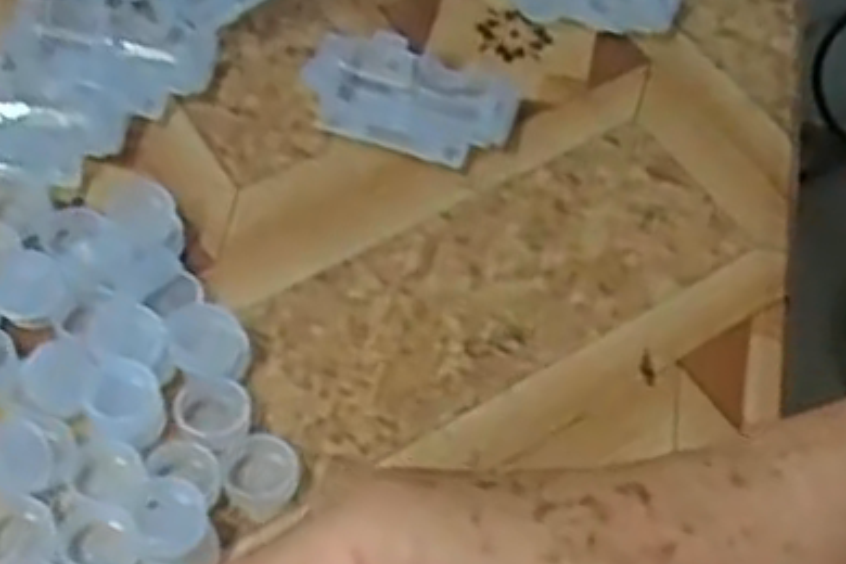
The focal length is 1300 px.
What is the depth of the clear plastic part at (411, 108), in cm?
43.4
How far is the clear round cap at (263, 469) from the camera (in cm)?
35.3
